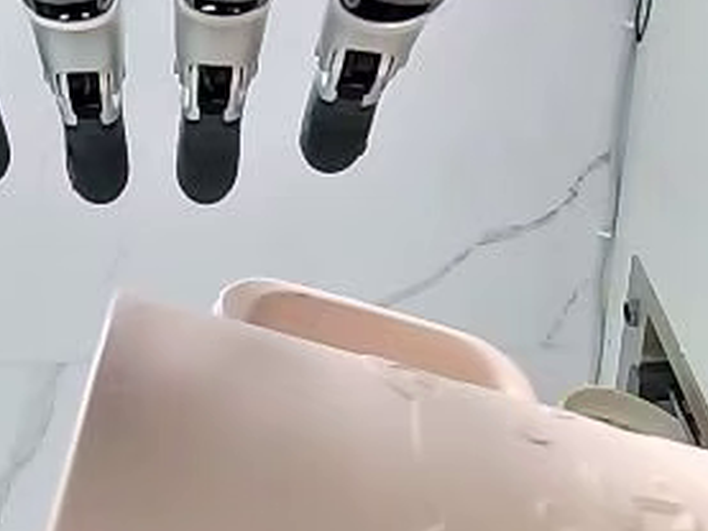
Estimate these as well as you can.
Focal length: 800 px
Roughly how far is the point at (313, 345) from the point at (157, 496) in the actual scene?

Approximately 3.7 centimetres.

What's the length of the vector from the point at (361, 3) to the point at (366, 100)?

Approximately 4.1 centimetres.

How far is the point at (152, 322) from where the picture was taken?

Approximately 9.4 centimetres.

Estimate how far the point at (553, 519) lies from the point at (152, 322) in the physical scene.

Approximately 5.0 centimetres.

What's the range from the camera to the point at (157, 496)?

Approximately 7.3 centimetres.

